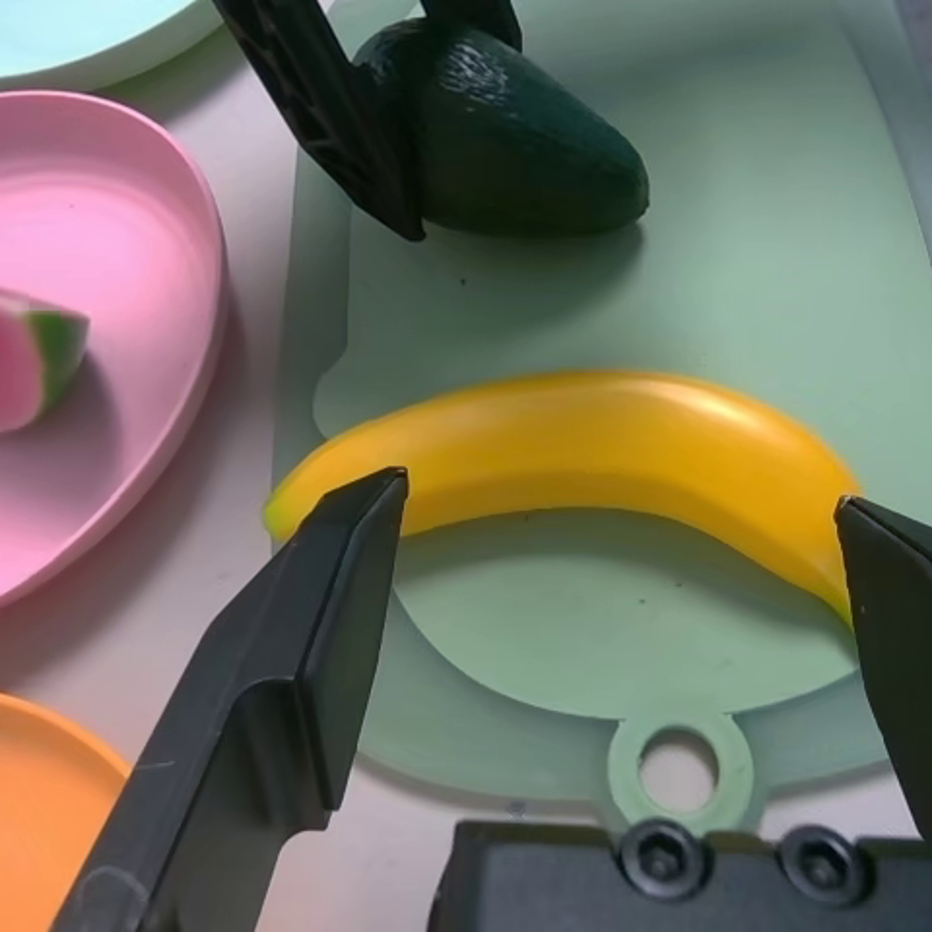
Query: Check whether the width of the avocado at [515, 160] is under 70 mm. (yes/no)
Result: yes
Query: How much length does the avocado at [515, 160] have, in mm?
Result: ~82 mm
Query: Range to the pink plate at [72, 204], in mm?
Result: ~267 mm
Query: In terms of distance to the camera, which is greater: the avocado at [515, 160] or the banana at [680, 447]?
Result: the avocado
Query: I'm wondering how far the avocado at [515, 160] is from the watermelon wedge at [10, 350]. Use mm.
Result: ~149 mm
